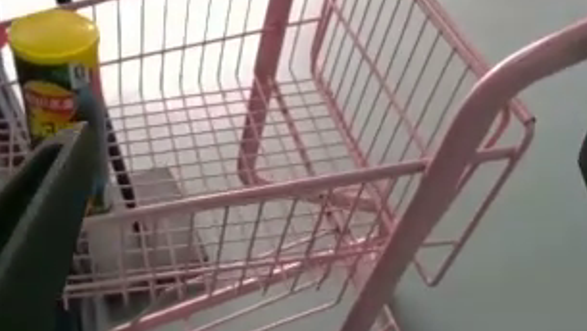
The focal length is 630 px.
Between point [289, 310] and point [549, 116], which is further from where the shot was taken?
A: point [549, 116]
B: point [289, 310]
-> A
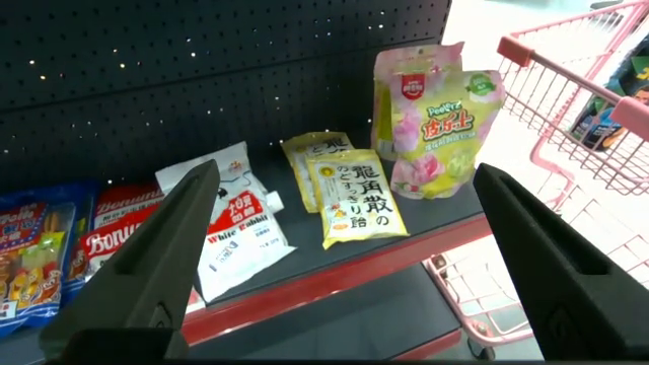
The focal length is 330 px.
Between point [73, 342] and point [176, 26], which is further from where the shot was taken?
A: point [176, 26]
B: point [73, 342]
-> A
